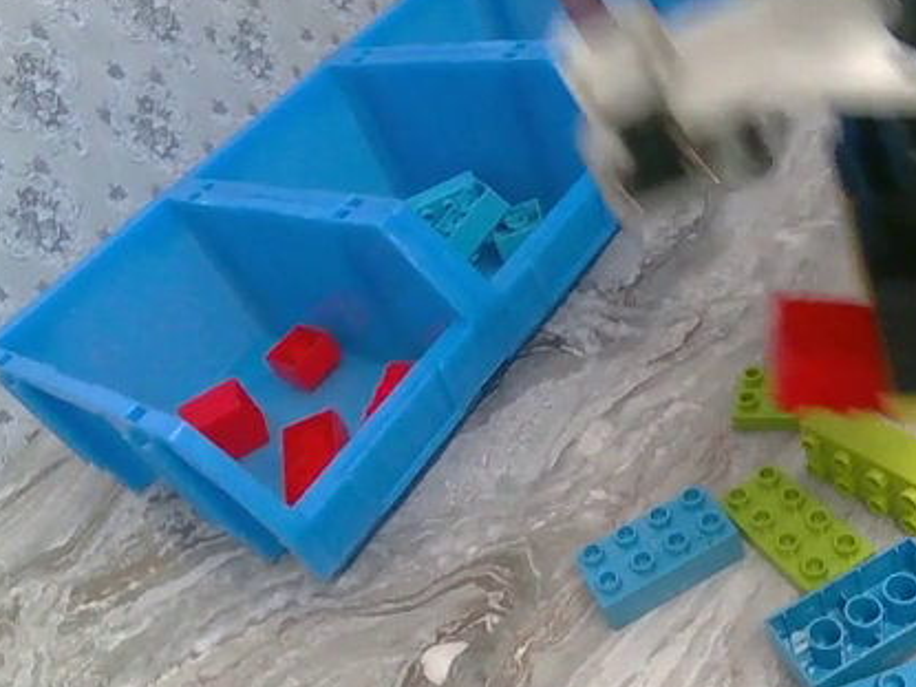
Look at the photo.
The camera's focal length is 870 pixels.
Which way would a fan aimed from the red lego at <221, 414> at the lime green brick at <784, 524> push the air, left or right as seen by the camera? Right
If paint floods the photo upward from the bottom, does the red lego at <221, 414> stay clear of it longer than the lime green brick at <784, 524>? Yes
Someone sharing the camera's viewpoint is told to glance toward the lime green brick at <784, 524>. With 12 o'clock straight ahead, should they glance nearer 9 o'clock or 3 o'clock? 3 o'clock
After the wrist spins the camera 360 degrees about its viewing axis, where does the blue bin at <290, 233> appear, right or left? Left
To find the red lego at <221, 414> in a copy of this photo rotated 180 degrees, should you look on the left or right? Right
